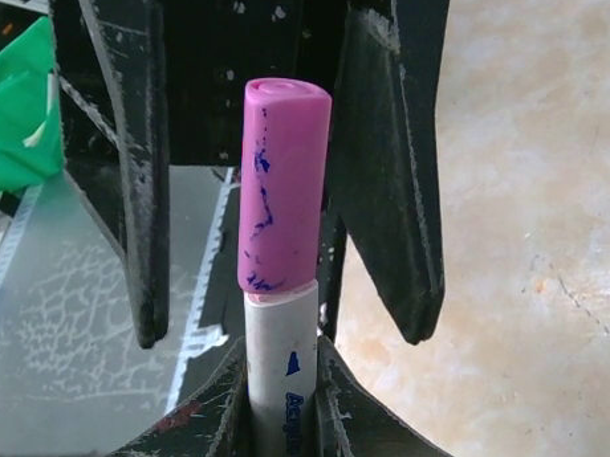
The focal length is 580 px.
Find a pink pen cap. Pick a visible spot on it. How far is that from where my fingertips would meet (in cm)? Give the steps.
Where the fingertips would meet: at (287, 352), depth ≈ 14.9 cm
Pink pen cap: at (288, 103), depth ≈ 8.0 cm
Forward = object depth − fingertip depth = 8.0 − 14.9 = -6.9 cm
Right of the fingertips ≈ 0.2 cm
Down from the fingertips ≈ -4.4 cm
Total distance = √(forward² + right² + down²) = √((-6.9)² + 0.2² + (-4.4)²) = 8.2 cm
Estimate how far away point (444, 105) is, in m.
0.406
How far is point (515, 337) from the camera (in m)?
0.301
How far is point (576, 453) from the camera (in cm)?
26.0
